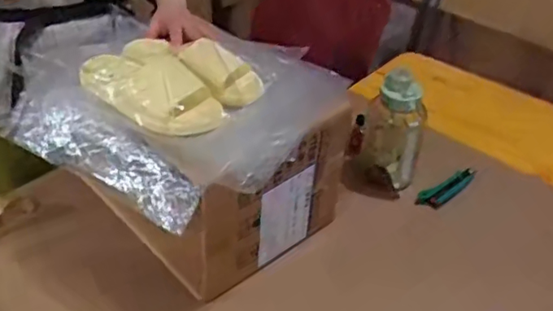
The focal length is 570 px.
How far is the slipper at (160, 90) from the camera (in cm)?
79.0
